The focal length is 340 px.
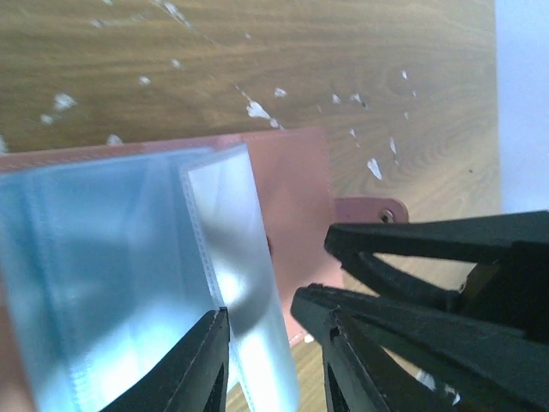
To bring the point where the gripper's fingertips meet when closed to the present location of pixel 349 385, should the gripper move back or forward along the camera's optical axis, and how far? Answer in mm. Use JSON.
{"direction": "back", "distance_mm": 24}

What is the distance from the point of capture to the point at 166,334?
0.387ft

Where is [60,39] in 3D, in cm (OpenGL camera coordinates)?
(-6.3, 5.0, -9.8)

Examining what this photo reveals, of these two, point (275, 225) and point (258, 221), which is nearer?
point (258, 221)

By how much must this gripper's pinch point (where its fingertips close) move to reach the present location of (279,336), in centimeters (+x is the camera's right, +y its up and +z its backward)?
(0.1, -1.3, -3.0)

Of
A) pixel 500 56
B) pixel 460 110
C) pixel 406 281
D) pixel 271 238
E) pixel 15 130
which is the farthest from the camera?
pixel 500 56

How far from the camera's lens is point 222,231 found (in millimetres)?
99

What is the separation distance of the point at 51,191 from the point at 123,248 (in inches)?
1.02

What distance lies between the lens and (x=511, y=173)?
56.8cm

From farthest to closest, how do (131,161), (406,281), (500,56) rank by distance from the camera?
(500,56) → (406,281) → (131,161)

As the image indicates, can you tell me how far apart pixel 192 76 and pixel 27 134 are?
0.200ft

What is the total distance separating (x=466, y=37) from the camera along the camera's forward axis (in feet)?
1.268

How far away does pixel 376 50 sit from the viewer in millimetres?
234

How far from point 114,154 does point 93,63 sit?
28mm

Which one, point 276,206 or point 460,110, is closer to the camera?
point 276,206

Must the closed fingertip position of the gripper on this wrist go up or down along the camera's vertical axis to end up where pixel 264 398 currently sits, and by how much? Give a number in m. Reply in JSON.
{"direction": "down", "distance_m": 0.031}

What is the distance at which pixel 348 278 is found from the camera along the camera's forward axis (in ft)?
0.719

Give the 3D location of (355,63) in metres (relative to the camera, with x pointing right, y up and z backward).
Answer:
(0.053, 0.094, -0.216)

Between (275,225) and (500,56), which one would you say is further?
(500,56)

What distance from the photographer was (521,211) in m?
0.584

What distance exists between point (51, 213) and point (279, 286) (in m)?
0.108

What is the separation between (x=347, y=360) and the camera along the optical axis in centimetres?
7.2

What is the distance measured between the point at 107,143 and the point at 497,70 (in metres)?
0.589

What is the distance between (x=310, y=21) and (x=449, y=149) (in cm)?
24.3

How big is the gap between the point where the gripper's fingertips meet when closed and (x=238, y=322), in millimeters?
14

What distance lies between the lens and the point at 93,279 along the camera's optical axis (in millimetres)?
100

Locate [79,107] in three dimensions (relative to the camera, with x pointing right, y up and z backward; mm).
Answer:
(-60, 31, -103)
